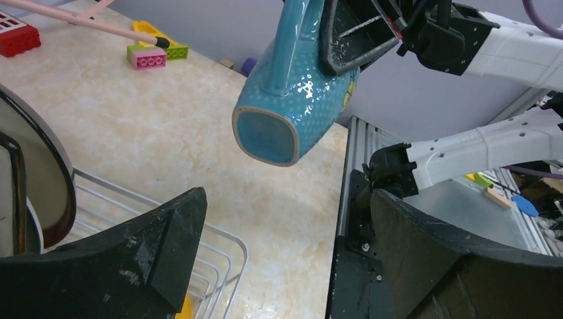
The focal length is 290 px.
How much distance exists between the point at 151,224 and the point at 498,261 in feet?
0.311

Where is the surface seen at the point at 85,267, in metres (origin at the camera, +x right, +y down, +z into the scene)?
(-0.043, 0.023, 0.061)

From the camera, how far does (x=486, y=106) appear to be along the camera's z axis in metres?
0.692

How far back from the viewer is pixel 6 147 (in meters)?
0.159

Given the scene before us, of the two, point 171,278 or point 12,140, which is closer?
point 171,278

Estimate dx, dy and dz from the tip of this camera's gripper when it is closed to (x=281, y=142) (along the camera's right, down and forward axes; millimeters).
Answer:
(-3, -31, 42)

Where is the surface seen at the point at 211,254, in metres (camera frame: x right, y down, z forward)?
(-0.104, 0.131, 0.397)

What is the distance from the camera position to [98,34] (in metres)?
0.600

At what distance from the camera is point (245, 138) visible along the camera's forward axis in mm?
200

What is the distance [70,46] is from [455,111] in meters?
0.868

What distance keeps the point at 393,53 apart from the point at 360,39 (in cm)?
50.7

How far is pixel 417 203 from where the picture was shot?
652 mm

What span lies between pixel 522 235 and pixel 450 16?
2.386ft

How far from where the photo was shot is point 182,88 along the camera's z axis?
59.2cm

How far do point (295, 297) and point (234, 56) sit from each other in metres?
0.602

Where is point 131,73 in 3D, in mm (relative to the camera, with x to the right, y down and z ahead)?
(-307, -171, 565)

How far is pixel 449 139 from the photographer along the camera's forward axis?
0.440 m

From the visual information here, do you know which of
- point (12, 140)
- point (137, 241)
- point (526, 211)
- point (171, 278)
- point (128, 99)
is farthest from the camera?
point (526, 211)

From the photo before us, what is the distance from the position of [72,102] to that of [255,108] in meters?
0.442

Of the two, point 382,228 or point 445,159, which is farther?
point 445,159

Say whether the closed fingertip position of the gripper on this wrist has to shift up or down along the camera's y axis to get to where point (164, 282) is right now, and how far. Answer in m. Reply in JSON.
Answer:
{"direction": "down", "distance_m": 0.024}

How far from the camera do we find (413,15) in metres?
0.290

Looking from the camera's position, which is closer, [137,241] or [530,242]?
[137,241]

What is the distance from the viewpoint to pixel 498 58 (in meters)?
0.311

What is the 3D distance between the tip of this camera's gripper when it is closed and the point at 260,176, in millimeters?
377

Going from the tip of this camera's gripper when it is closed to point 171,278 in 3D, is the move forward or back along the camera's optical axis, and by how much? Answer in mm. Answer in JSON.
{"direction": "back", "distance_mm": 43}

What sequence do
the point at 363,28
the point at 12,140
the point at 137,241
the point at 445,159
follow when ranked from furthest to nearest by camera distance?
the point at 445,159 → the point at 363,28 → the point at 12,140 → the point at 137,241
